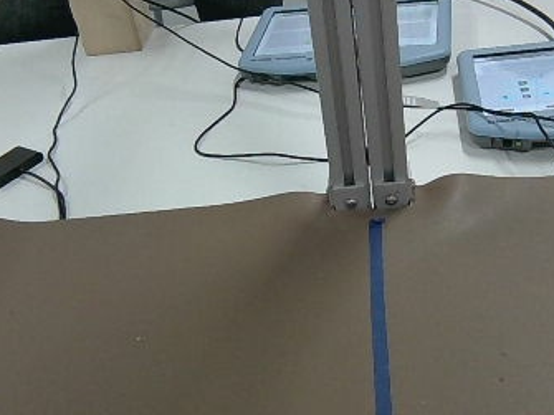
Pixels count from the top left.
Query: Verify: the spot at pixel (475, 349) has smaller depth from the camera than the spot at pixel (126, 210).
A) Yes
B) No
Result: A) Yes
Query: Along the viewing direction, how far away is the spot at pixel (278, 101)?
A) 64.8cm
B) 103.9cm
Result: B) 103.9cm
Query: If I'm looking through this camera, how far away is the spot at pixel (341, 318)?
A) 53.2cm
B) 25.4cm
Result: A) 53.2cm
Query: Depth to the spot at pixel (57, 336), please.
A) 106.8cm
B) 56.8cm
Result: B) 56.8cm
Query: How far is the spot at pixel (181, 167) from me, looking through this camera?
A) 54.8cm
B) 94.2cm
Result: B) 94.2cm
Query: Taking 330cm as the threshold, is the spot at pixel (194, 5) beyond it from the camera?
A) Yes
B) No
Result: B) No
